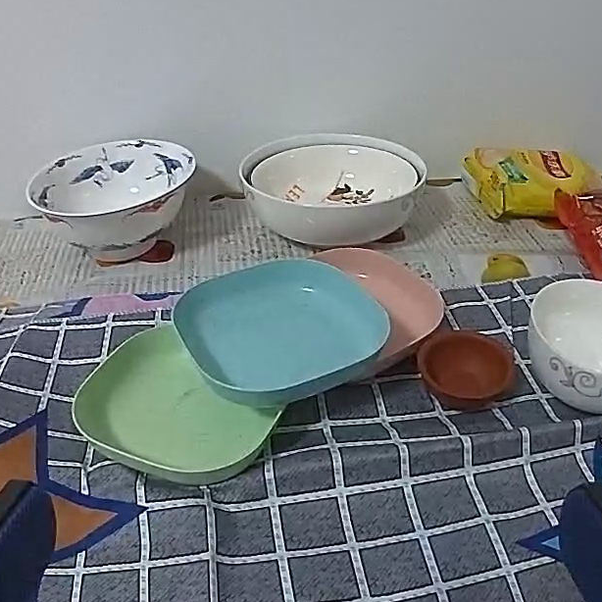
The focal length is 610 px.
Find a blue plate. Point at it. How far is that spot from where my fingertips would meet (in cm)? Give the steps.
Where the fingertips would meet: pixel (307, 473), depth ≈ 13.1 cm
Blue plate: pixel (280, 330), depth ≈ 45.9 cm
Forward = object depth − fingertip depth = 45.9 − 13.1 = 32.8 cm
Right of the fingertips ≈ -2.1 cm
Down from the fingertips ≈ -2.3 cm
Total distance = √(forward² + right² + down²) = √(32.8² + (-2.1)² + (-2.3)²) = 32.9 cm
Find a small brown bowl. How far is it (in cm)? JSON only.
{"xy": [467, 367], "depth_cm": 45.5}
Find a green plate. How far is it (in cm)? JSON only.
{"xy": [173, 414], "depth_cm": 42.6}
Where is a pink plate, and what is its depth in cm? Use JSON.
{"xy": [403, 291], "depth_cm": 52.0}
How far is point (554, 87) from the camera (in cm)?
71.4
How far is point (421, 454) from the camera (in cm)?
37.9
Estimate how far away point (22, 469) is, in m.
0.37
